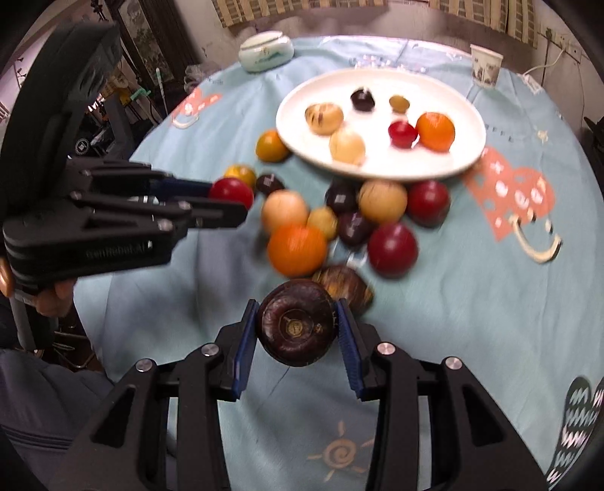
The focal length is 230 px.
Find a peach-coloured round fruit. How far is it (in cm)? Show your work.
Pixel: (284, 207)
Edge pixels: (261, 215), (305, 203)
Size in the image = √((305 - 261)² + (215 - 203)²) = 46 px
Actual size ≈ 4.0 cm
Depth = focal length × actual size / size in the image = 230 × 4.0 / 46 = 20.0 cm
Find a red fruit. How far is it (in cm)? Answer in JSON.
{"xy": [393, 251], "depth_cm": 14.8}
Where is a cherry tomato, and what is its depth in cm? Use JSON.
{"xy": [401, 132], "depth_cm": 20.0}
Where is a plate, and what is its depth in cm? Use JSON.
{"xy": [426, 94], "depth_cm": 24.4}
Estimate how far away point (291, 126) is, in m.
0.255
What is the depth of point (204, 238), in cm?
23.0
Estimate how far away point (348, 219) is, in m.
0.180
